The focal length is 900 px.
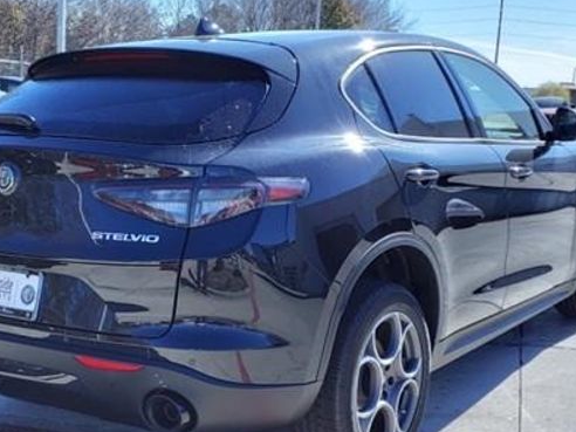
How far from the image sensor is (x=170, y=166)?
2.93 metres

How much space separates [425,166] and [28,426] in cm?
217

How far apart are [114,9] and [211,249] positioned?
3460 cm

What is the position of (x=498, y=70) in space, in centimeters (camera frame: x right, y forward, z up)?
(116, 502, 80)

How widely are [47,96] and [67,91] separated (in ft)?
0.28

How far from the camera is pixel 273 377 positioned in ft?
9.76

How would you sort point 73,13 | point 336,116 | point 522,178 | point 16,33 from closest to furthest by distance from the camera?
1. point 336,116
2. point 522,178
3. point 16,33
4. point 73,13

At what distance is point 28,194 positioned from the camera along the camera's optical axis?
3124 millimetres

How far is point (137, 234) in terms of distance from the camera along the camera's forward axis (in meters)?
2.91

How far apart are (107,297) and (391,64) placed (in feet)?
5.71

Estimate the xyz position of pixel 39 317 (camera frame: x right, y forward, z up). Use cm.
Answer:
(-86, 306, -35)

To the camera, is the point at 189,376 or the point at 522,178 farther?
the point at 522,178

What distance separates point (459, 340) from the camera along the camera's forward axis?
4.14 metres

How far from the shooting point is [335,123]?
134 inches

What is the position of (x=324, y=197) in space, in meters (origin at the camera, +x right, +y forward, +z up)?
(0.13, 3.13, 0.06)

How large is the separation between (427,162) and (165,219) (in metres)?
1.32

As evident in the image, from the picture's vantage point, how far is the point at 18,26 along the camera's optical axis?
28484mm

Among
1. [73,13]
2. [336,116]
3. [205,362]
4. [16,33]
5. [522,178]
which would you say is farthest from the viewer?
[73,13]

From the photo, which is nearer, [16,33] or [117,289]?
[117,289]

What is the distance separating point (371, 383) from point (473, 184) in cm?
110

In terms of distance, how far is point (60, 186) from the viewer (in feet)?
10.0

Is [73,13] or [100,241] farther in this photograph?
[73,13]

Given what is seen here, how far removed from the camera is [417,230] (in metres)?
3.61
